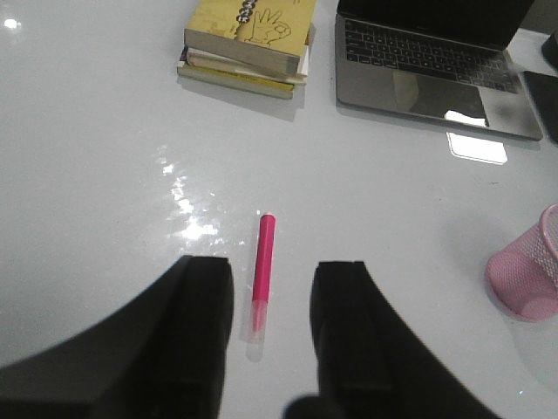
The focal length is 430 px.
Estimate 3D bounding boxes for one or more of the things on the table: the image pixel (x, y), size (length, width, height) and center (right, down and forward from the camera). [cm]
pink pen: [261, 283]; [12.0, 1.6, 1.6]; [-1.6, 6.2, 41.6] cm

